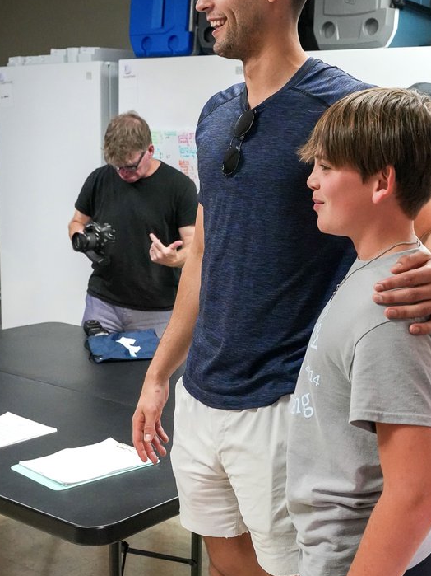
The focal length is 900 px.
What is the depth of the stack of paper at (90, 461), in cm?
207.0
